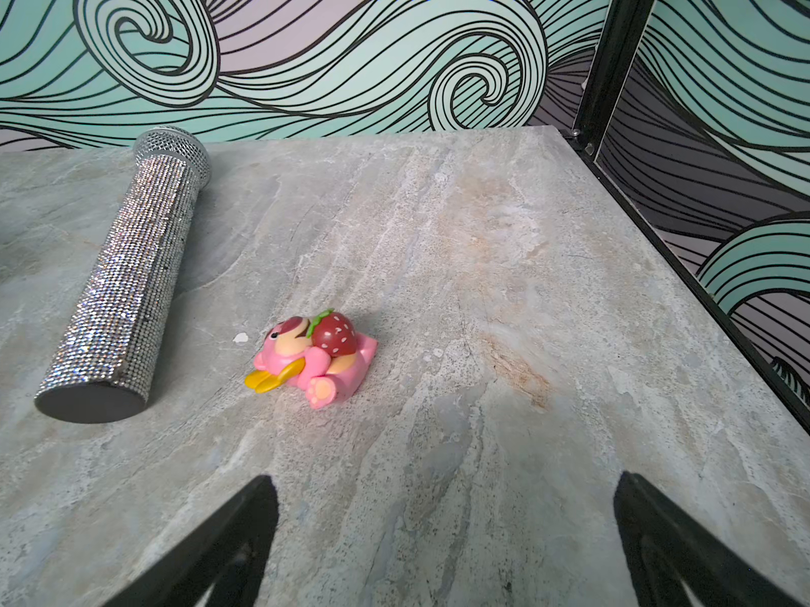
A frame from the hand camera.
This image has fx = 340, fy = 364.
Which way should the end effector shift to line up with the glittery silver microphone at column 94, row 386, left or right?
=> left
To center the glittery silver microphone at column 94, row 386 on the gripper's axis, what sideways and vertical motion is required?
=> 16.5 cm left and 2.0 cm down
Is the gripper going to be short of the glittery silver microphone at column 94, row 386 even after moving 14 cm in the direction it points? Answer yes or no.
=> no
